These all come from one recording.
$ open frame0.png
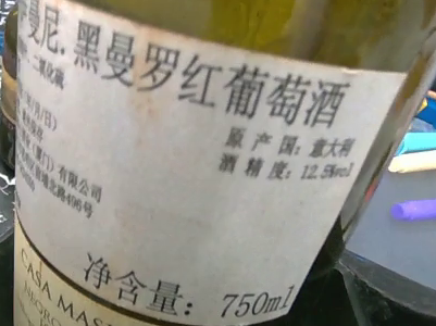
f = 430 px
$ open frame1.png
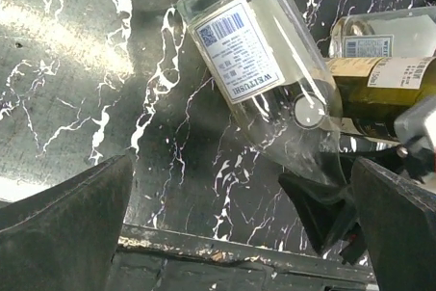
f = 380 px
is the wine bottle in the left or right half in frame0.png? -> left
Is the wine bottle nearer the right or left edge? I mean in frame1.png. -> right
